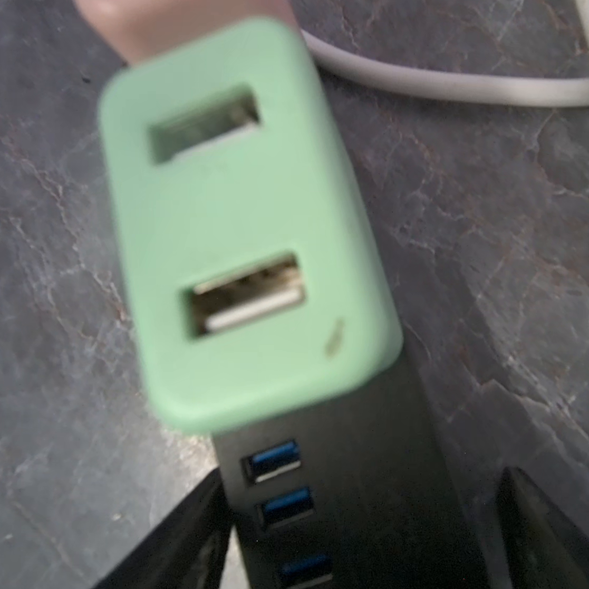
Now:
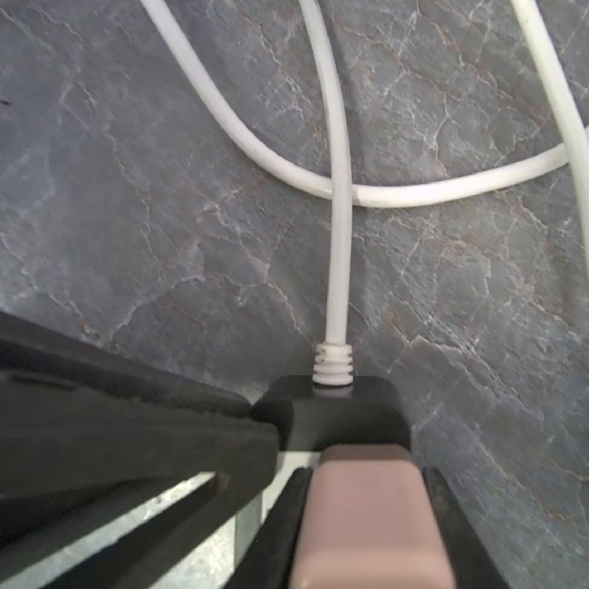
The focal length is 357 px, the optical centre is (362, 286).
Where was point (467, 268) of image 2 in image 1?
[567, 301]
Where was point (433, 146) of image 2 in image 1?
[533, 146]
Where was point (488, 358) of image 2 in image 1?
[587, 425]
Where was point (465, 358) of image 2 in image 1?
[555, 419]
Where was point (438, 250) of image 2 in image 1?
[529, 274]
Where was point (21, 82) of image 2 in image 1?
[103, 62]
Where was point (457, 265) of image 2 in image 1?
[553, 296]
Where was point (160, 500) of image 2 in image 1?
hidden
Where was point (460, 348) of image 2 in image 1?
[548, 405]
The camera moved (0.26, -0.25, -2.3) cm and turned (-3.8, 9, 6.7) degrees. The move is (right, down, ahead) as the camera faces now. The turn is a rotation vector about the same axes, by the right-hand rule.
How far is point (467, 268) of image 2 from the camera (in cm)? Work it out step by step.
In image 1: (567, 301)
Lens distortion: small
Corrected for the turn = (567, 301) rotated by (3.8, -9, -6.7) degrees = (497, 258)
Disparity in x = 497 - 467 = 30 px
Pixels from centre = 497 - 362 = 135 px
Depth = (focal length * move right - pixels from centre * move ahead) / disparity = (357 * 0.26 - 135 * (-2.3)) / 30 = (92.82 - (-310.5)) / 30 = 403.32 / 30 = 13.4 cm
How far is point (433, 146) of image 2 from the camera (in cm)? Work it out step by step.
In image 1: (533, 146)
Lens distortion: small, but non-square pixels can throw off triangulation
Estimated depth ~ 13.7 cm
